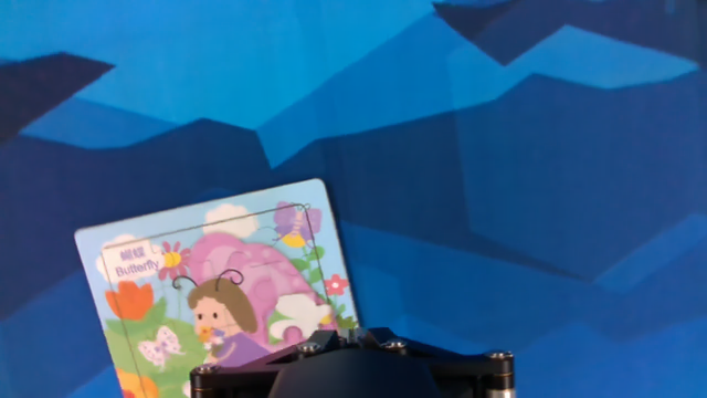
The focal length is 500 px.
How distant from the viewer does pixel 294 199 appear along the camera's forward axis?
28.8cm

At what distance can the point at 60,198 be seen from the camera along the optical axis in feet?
0.94

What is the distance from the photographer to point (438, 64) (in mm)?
283

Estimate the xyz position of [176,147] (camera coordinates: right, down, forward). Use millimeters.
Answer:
(-104, -34, 286)

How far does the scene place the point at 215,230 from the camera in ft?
0.95

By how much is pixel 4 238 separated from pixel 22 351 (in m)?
0.07

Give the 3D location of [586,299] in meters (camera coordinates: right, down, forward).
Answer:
(0.138, 0.056, 0.302)

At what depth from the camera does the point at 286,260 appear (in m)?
0.29

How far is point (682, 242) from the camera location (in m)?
0.30

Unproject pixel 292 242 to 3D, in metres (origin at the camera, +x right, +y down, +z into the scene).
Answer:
(-0.038, 0.021, 0.291)

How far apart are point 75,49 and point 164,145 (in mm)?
70

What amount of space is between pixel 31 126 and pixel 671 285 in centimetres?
38.5

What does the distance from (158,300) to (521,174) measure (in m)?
0.23

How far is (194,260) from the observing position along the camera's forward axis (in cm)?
29.0

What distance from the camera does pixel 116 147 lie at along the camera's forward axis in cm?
28.5

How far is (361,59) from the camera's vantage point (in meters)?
0.28

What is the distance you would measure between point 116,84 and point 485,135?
0.21 metres

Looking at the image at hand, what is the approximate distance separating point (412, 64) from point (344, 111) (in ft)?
0.15
